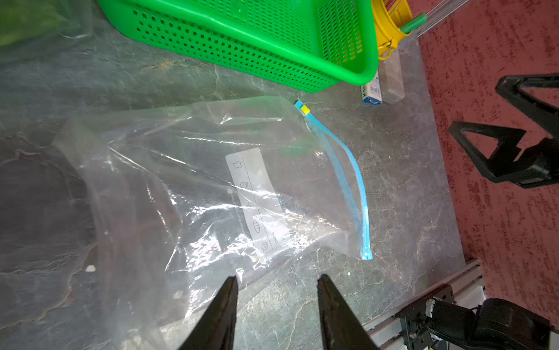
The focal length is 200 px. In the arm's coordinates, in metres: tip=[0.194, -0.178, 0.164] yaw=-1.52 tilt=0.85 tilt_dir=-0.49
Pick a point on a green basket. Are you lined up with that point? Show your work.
Green basket: pixel (288, 57)
Going straight down, the gripper lands at: (210, 249)
Error right in the image ≈ 0.050 m
Error up in the image ≈ 0.192 m
Image right, in the arm's axes = (cos(yaw), sin(yaw)) = (cos(-1.52), sin(-1.52)) = (0.051, -0.999)
Image up, in the arm's axes = (-sin(yaw), cos(yaw)) = (0.999, 0.051)
Move = error right · image right + error up · image up = 0.050 · (0.051, -0.999) + 0.192 · (0.999, 0.051) = (0.194, -0.040) m
New position = tip + move = (0.194, -0.178) + (0.194, -0.040) = (0.388, -0.218) m
Distance to move = √(0.194² + (-0.040)²) = 0.198 m
Lined up (within 0.02 m)? 0.198 ≥ 0.02, so no
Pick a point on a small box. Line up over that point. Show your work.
Small box: pixel (371, 95)
Going straight down, the gripper lands at: (210, 249)
Error right in the image ≈ 0.312 m
Error up in the image ≈ 0.275 m
Image right, in the arm's axes = (cos(yaw), sin(yaw)) = (cos(-1.52), sin(-1.52)) = (0.051, -0.999)
Image up, in the arm's axes = (-sin(yaw), cos(yaw)) = (0.999, 0.051)
Move = error right · image right + error up · image up = 0.312 · (0.051, -0.999) + 0.275 · (0.999, 0.051) = (0.291, -0.298) m
New position = tip + move = (0.194, -0.178) + (0.291, -0.298) = (0.485, -0.476) m
Distance to move = √(0.291² + (-0.298)²) = 0.417 m
Lined up already (within 0.02 m)? 0.417 ≥ 0.02, so no
